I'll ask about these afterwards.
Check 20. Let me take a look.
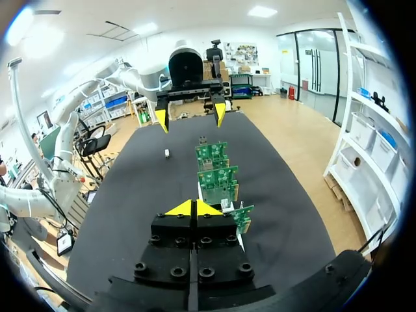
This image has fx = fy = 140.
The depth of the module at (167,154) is 0.52 m.
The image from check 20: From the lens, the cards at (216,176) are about 0.22 m away.
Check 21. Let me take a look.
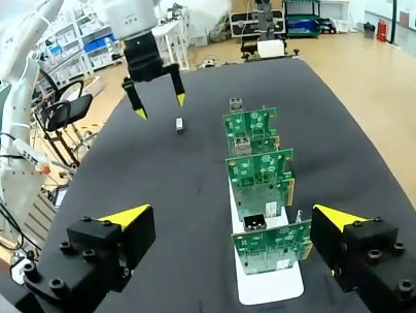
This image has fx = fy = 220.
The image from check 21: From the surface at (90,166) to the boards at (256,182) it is 0.45 m.
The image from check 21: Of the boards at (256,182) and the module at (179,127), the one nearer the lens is the boards.
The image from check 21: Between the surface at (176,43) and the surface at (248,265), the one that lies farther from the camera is the surface at (176,43).
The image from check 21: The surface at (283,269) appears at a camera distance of 0.21 m.
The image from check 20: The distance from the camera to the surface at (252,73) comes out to 3.56 m.
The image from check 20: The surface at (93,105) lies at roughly 3.62 m from the camera.
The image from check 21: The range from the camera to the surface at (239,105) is 0.26 m.
